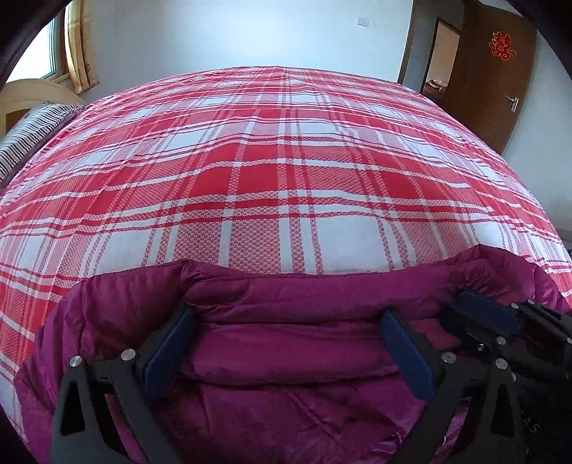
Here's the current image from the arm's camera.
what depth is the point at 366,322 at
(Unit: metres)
0.102 m

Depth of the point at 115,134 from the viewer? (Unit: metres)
0.252 m

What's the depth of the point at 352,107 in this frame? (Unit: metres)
0.321 m

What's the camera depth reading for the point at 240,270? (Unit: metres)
0.118 m

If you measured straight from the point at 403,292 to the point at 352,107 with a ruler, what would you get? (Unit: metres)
0.349 m

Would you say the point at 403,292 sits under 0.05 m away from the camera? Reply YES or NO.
NO

